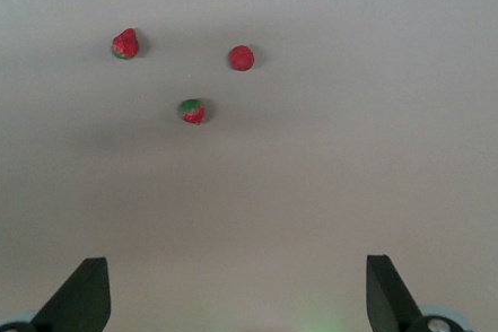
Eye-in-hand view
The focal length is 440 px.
sideways offset of the strawberries at pixel <125, 42> from fingertips (cm; use signs: + is left): 16
Hand cam up/down from the gripper's centerline for the strawberries at pixel <125, 42>: up
